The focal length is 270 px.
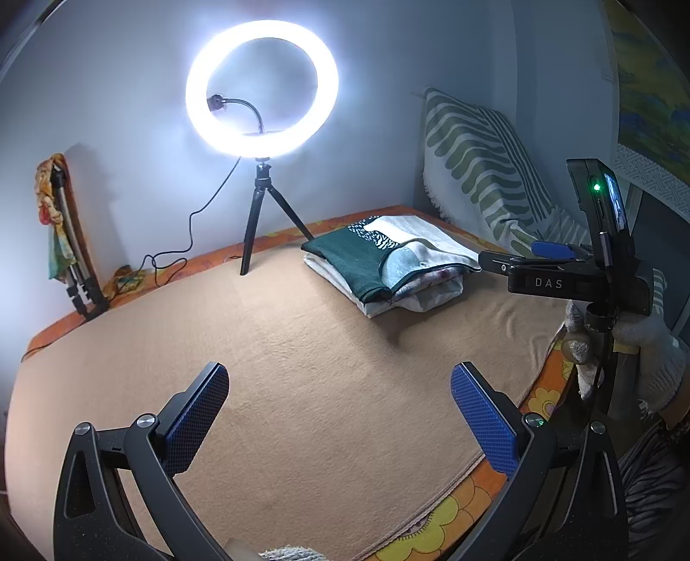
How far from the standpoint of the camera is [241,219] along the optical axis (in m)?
0.525

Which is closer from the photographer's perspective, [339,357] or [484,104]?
[339,357]

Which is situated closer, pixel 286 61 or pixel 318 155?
pixel 286 61

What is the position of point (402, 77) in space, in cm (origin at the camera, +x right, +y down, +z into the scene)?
(17.0, -56.2, 54.9)

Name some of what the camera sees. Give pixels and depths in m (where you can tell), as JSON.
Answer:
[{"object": "tan blanket", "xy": [302, 367], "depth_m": 0.281}, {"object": "black tripod", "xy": [254, 215], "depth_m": 0.436}, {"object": "colourful cloth", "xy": [65, 246]}]

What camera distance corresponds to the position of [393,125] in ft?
2.068

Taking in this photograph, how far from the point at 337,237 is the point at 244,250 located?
162 mm

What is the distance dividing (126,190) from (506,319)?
66.6cm

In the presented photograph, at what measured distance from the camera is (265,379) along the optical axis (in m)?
0.264

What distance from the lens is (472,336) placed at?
12.43 inches

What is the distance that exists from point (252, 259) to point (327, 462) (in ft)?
1.217

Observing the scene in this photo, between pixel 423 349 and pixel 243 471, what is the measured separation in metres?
0.237

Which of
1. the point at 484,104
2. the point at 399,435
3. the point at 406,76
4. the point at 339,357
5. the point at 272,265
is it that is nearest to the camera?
the point at 399,435

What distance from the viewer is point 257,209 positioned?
0.435 m

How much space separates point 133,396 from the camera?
0.737 ft

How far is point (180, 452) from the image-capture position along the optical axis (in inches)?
2.44

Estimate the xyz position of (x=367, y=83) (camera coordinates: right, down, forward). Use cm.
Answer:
(6.8, -49.1, 51.4)

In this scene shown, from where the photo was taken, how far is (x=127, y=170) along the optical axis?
322 mm
